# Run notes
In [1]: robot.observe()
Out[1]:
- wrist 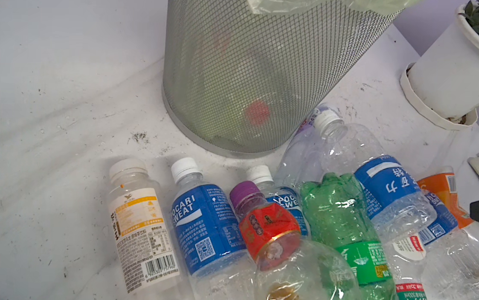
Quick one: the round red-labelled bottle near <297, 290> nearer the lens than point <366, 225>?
yes
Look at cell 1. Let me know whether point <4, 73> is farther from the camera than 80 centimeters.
no
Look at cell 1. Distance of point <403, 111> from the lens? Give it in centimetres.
60.0 centimeters
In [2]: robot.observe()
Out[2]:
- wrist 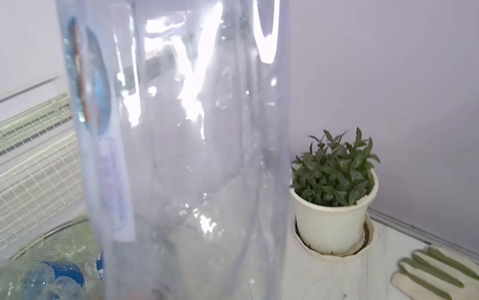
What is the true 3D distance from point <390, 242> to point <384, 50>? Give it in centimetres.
35.6 centimeters
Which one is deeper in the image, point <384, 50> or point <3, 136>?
point <384, 50>
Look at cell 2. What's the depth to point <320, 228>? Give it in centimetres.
57.4 centimeters
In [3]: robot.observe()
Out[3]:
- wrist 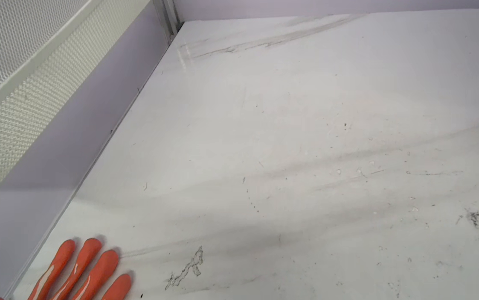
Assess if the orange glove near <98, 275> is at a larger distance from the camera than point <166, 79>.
no
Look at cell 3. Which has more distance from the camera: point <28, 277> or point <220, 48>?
point <220, 48>
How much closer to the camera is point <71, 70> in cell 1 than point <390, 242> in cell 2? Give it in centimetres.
23.6 centimeters
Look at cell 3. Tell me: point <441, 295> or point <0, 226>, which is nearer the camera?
point <441, 295>
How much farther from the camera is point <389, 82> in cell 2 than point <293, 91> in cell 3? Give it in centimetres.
19.9 centimeters
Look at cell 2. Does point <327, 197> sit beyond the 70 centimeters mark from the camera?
no
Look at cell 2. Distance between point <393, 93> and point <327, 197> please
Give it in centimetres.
23.0 centimeters
